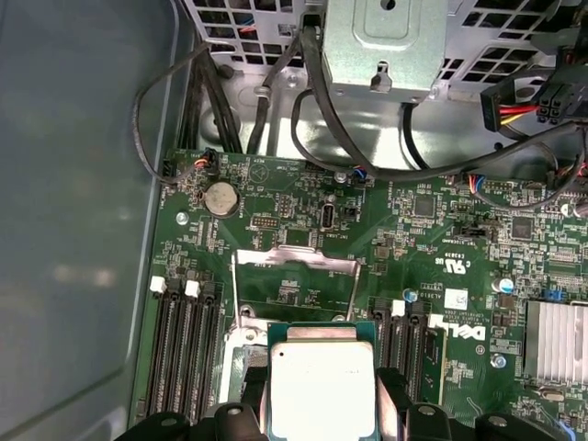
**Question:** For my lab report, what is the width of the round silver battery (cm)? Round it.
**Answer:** 2 centimetres

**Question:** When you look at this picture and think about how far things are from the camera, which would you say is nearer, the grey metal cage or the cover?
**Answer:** the grey metal cage

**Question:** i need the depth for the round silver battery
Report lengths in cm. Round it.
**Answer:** 22 centimetres

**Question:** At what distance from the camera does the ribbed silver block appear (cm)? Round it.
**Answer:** 20 centimetres

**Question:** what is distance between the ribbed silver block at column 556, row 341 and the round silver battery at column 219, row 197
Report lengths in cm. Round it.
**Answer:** 21 centimetres

